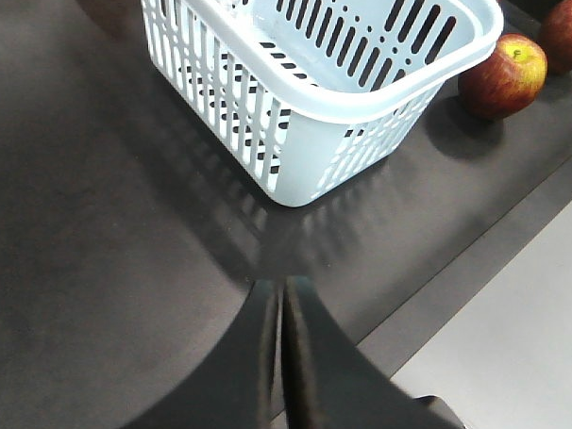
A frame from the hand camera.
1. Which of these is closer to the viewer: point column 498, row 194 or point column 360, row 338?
point column 360, row 338
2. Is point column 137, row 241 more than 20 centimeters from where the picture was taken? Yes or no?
yes
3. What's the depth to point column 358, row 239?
about 38.8 centimeters
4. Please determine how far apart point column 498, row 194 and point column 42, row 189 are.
about 39.4 centimeters
